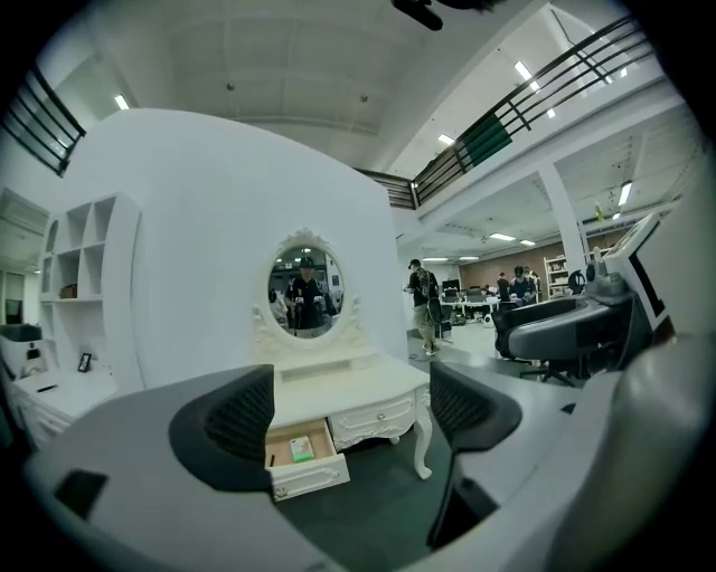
the spot at pixel column 406, row 350 observed depth - 1235 millimeters.
distance camera to the spot at pixel column 237, row 225 - 875 millimeters.
greater camera distance (the spot at pixel column 311, row 215, the spot at pixel column 397, row 177) - The spot at pixel column 397, row 177.
camera-to-spot at pixel column 220, row 303 distance - 819 millimeters.
the spot at pixel column 313, row 286 z-depth - 1037 millimeters.
depth of the spot at pixel column 503, row 259 - 4942 millimeters.
